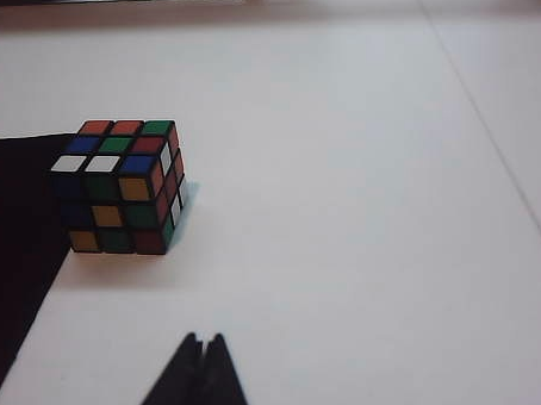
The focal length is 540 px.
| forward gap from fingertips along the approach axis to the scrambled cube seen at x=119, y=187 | 17.3 centimetres |
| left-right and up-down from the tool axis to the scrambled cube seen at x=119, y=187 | left 6.9 centimetres; down 8.9 centimetres |
